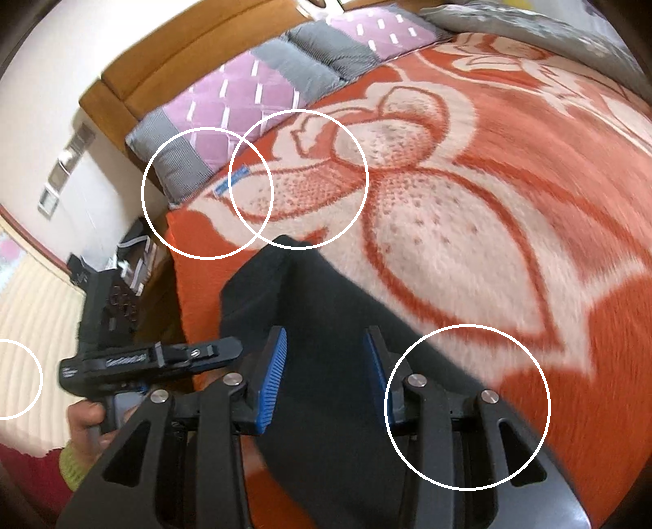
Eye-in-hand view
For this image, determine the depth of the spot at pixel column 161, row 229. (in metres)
0.694

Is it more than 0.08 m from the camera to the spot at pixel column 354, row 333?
yes

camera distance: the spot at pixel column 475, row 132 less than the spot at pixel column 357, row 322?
no

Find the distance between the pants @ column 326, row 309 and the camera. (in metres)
0.185

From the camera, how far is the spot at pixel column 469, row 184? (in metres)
0.228

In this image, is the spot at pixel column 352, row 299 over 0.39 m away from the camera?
no

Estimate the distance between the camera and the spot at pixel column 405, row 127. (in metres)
0.336

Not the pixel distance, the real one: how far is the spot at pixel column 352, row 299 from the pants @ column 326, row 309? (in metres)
0.021

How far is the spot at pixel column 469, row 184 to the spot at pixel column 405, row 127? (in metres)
0.174

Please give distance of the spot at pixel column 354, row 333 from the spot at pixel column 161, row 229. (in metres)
0.783

